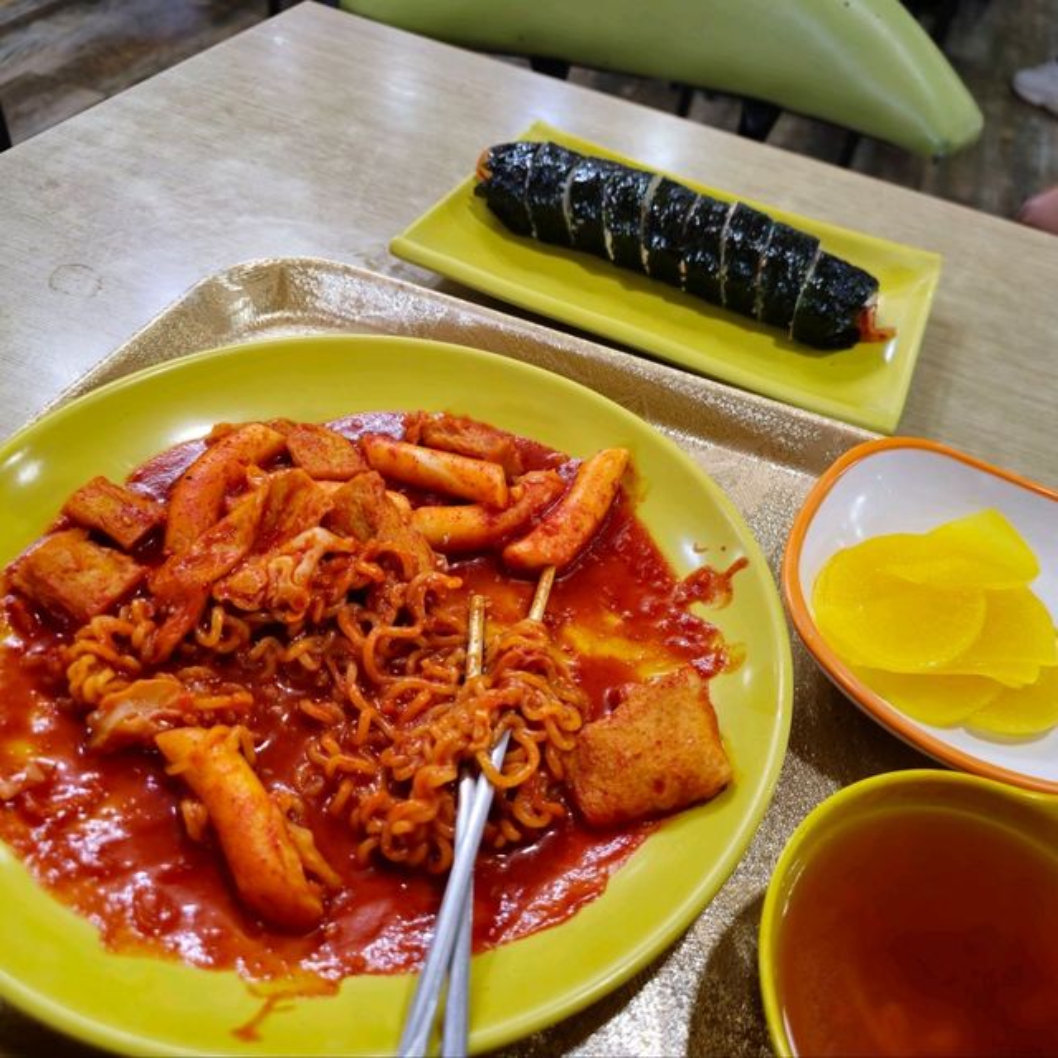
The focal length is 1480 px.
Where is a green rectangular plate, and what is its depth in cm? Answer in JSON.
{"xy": [688, 316], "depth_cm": 62.5}
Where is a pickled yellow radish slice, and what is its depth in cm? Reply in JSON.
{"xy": [893, 615], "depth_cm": 45.6}
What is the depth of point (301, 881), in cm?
39.4
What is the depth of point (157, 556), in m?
0.47
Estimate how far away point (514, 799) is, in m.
0.42
